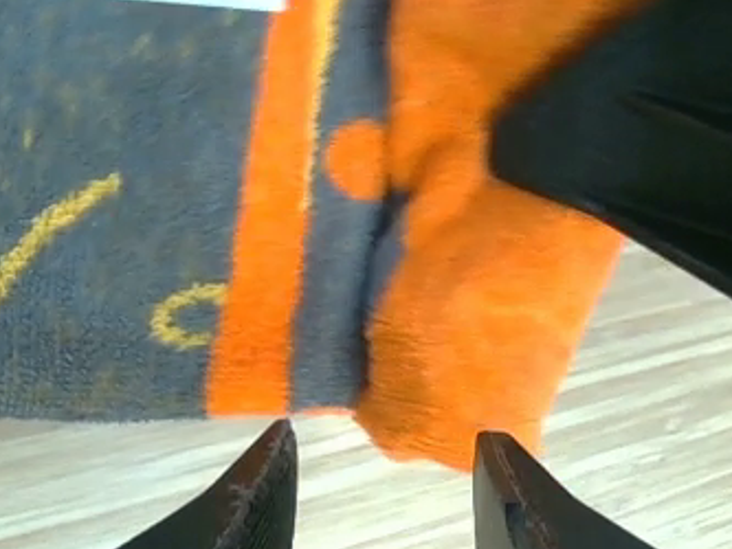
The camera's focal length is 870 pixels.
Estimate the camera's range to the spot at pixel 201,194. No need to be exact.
17cm
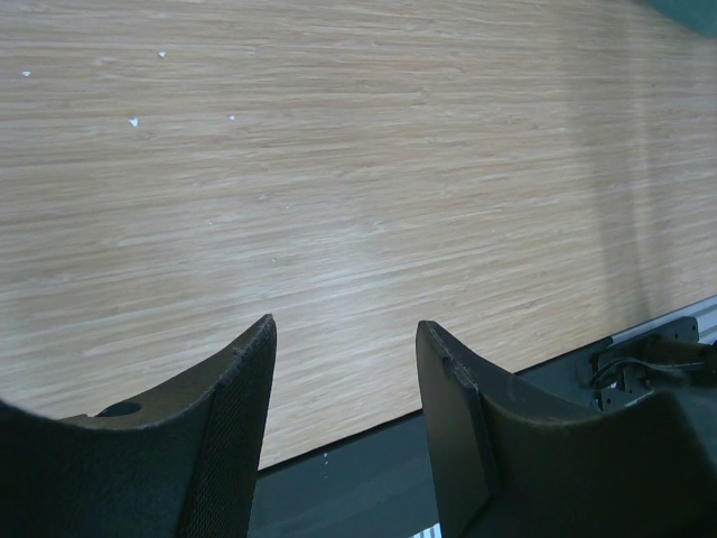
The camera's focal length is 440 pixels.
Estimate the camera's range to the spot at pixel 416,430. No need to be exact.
40cm
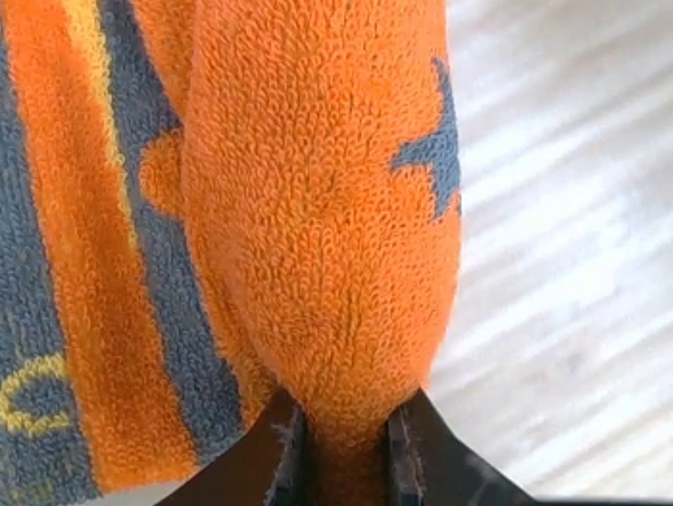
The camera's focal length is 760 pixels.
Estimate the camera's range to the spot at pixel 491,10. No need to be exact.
16cm
